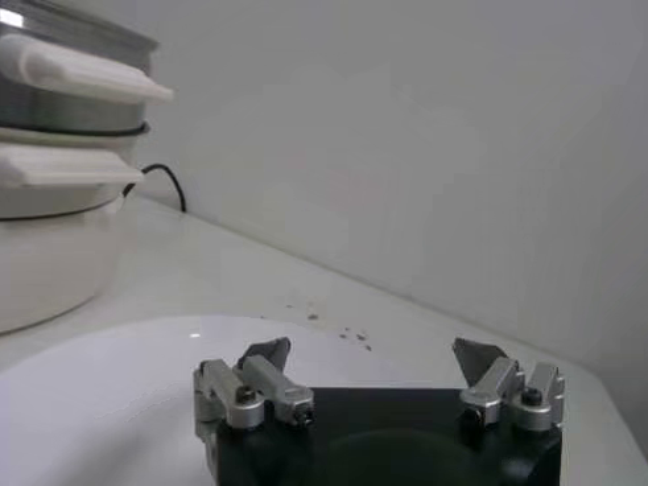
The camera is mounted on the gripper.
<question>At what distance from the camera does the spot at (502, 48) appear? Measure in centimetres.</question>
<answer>Roughly 49 centimeters from the viewpoint.</answer>
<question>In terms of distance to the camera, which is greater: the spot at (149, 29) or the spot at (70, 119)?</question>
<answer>The spot at (149, 29) is the farther one.</answer>
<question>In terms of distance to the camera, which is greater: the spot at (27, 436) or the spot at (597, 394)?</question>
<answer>Looks like the spot at (597, 394).</answer>
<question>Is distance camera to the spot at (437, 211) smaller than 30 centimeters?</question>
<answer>nope</answer>
